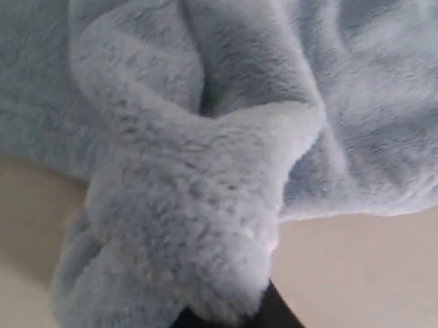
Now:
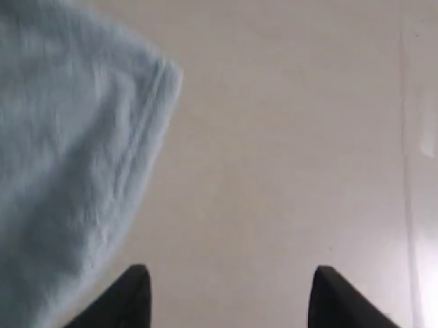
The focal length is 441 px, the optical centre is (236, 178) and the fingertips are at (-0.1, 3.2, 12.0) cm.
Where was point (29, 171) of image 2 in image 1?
[407, 90]
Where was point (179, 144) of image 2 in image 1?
out of view
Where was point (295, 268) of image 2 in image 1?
out of view
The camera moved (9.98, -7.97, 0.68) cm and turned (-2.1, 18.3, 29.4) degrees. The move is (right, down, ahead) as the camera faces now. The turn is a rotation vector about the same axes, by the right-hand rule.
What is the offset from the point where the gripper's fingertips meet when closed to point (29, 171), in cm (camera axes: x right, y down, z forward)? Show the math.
Same point in image 1: (407, 90)
Lens distortion: small
Corrected for the turn = (407, 90) rotated by (2.1, -18.3, -29.4) degrees = (200, 43)
Shift in x = 200 - 29 = 171 px
Pixels from centre = 200 - 236 = -36 px
Depth = (focal length × move right - pixels from centre × move ahead) / shift = (441 × 9.98 - (-36) × 0.68) / 171 = (4401.18 - (-24.48)) / 171 = 4425.66 / 171 = 25.9 cm
Right of the camera = (x - centre x) × depth / focal length = (29 - 236) × 25.9 / 441 = -12.2 cm
Down from the camera = (y - centre y) × depth / focal length = (171 - 178) × 25.9 / 441 = -0.4 cm
Offset = (right, down, depth) - fingertips = (-12.2, -0.4, 25.9) - (-0.1, 3.2, 12.0) = (-12.1, -3.6, 13.9) cm
Between the fingers? no
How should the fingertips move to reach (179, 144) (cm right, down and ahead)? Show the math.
Same point in image 1: out of view, so can't triangulate
Depth ≈ 31.5 cm
Right of the camera = (x - centre x) × depth / focal length = (179 - 236) × 31.5 / 441 = -4.1 cm
Down from the camera = (y - centre y) × depth / focal length = (144 - 178) × 31.5 / 441 = -2.4 cm
Offset = (right, down, depth) - fingertips = (-4.1, -2.4, 31.5) - (-0.1, 3.2, 12.0) = (-4.0, -5.6, 19.5) cm
Between the fingers? no
